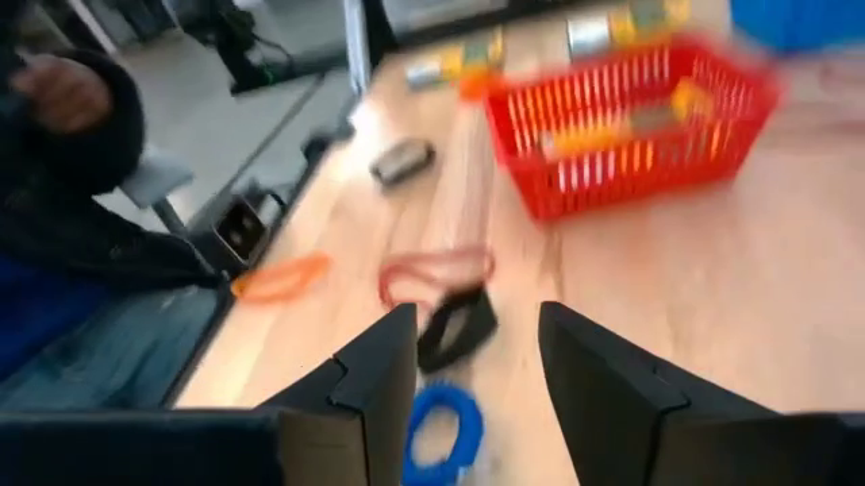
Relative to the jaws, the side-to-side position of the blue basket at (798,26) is 26.6 cm to the right.
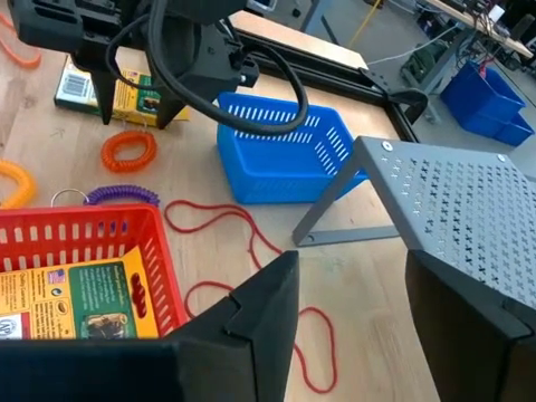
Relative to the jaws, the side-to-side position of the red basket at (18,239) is 19.0 cm to the left.
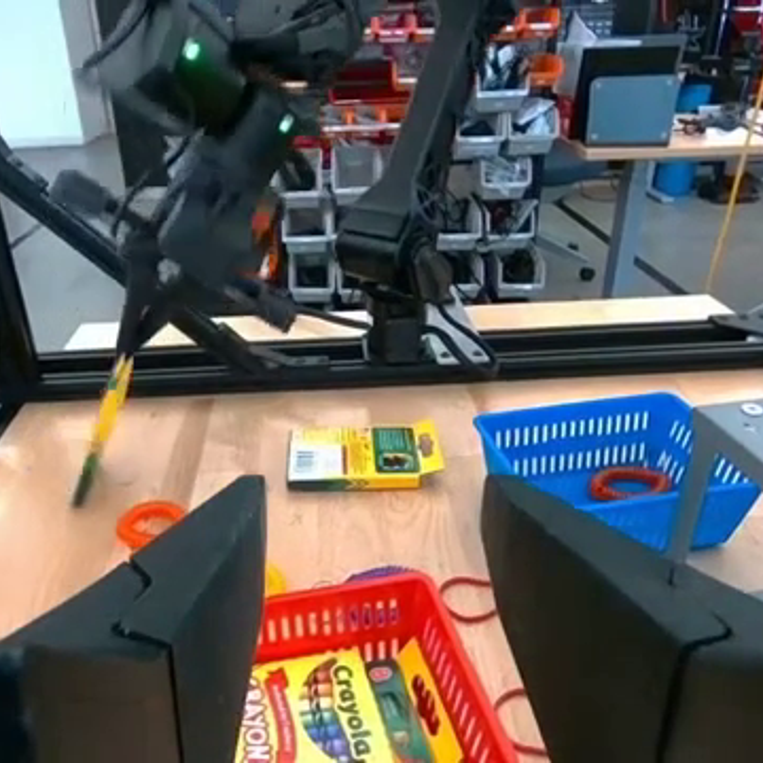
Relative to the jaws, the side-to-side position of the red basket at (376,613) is 2.5 cm to the right.
